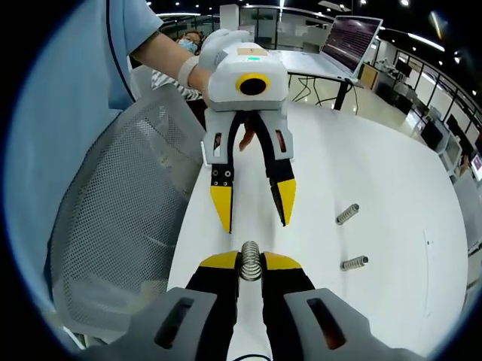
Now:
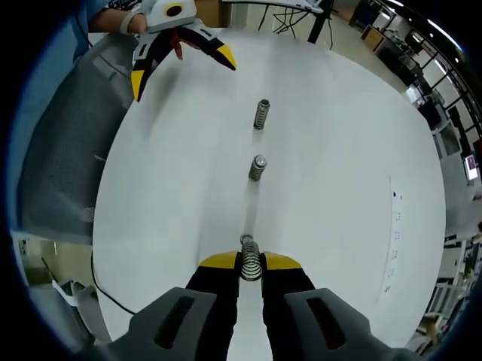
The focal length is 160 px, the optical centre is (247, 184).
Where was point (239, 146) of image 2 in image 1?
[329, 244]
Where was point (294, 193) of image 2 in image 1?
[370, 272]
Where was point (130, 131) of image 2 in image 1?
[205, 226]
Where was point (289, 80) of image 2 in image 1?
[347, 165]
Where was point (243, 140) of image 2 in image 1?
[332, 237]
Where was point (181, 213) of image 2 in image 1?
hidden
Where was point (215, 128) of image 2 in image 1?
[306, 228]
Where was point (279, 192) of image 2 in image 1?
[361, 274]
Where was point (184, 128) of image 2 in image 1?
[276, 229]
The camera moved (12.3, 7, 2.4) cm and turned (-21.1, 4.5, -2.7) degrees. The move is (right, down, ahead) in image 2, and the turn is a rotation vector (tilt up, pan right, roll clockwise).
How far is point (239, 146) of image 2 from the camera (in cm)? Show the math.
Same point in image 1: (329, 244)
Lens distortion: too large to triangulate
Depth: about 22.7 cm
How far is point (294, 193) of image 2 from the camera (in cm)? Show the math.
Same point in image 1: (370, 272)
Lens distortion: too large to triangulate
Depth: about 21.7 cm
